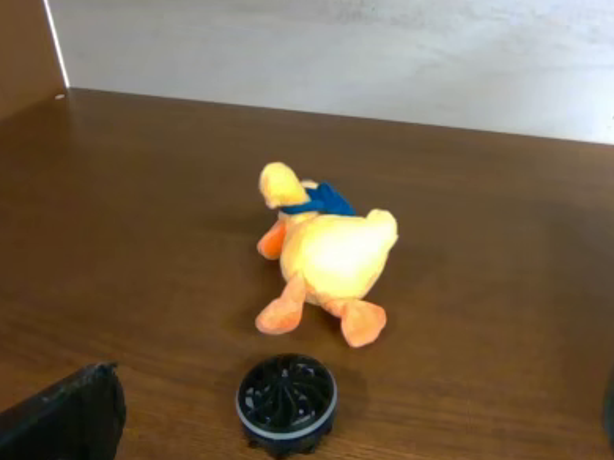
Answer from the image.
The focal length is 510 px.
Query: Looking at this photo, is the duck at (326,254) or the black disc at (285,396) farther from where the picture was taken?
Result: the duck
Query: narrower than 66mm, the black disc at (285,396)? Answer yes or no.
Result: yes
